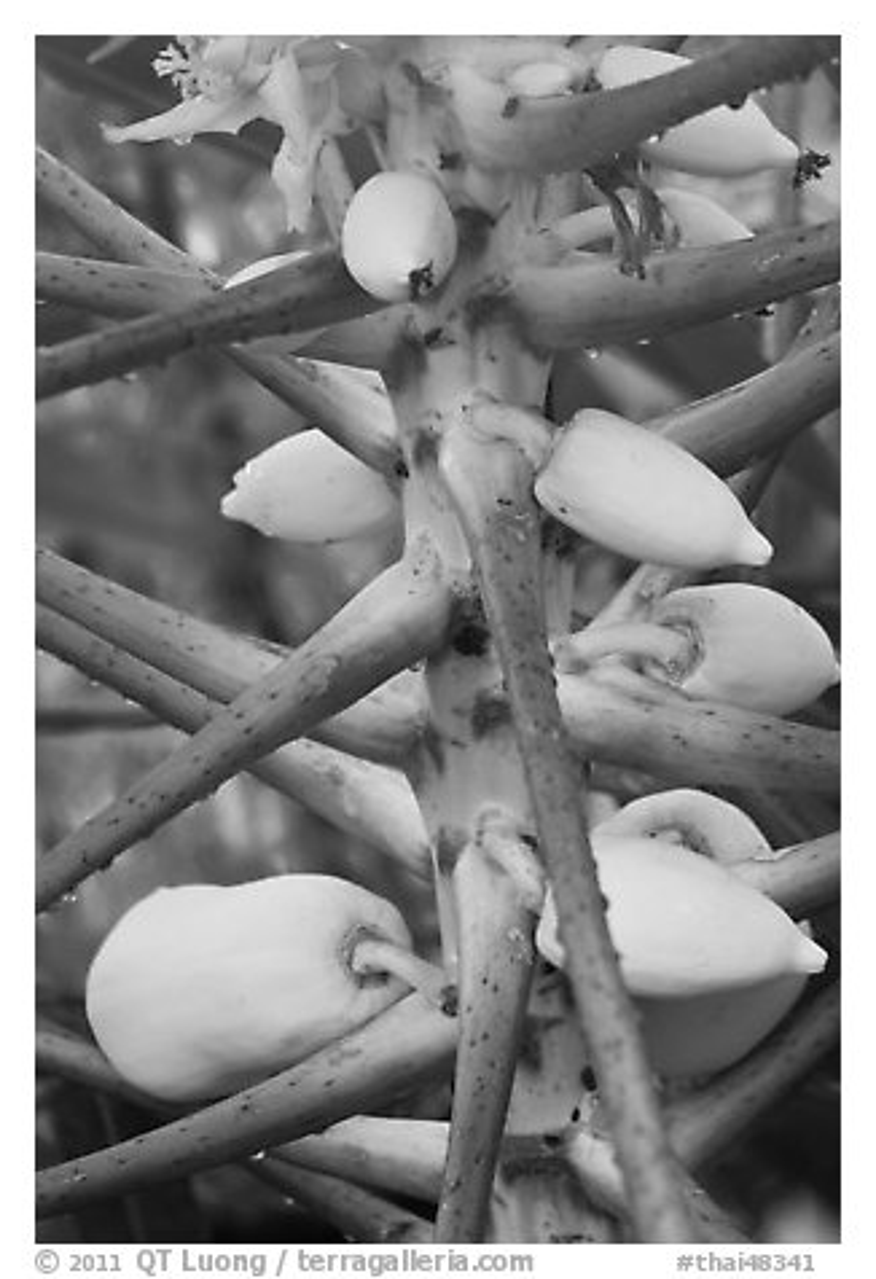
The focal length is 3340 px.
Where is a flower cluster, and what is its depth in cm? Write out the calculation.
Location: (248, 98)
Edges: (157, 71), (345, 130)
Size in pixels = sqrt((345 - 157)^2 + (130 - 71)^2) = 197 px
Actual size ≈ 8.0 cm
Depth = focal length * actual size / size in pixels = 3340 * 8.0 / 197 = 135.6 cm
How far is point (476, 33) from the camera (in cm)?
135.7
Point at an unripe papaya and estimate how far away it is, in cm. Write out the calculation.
Location: (237, 982)
Edges: (92, 1027), (407, 928)
Size in pixels = sqrt((407 - 92)^2 + (1027 - 928)^2) = 330 px
Actual size ≈ 13.3 cm
Depth = focal length * actual size / size in pixels = 3340 * 13.3 / 330 = 134.6 cm
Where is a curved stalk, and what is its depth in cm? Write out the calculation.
Location: (562, 802)
Edges: (474, 415), (659, 1237)
Size in pixels = sqrt((659 - 474)^2 + (1237 - 415)^2) = 843 px
Actual size ≈ 29.5 cm
Depth = focal length * actual size / size in pixels = 3340 * 29.5 / 843 = 116.9 cm
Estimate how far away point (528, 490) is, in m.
1.324
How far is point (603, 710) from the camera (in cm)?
132.8
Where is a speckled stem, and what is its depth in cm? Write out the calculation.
Location: (270, 713)
Edges: (38, 890), (442, 579)
Size in pixels = sqrt((442 - 38)^2 + (890 - 579)^2) = 510 px
Actual size ≈ 19.5 cm
Depth = focal length * actual size / size in pixels = 3340 * 19.5 / 510 = 127.7 cm
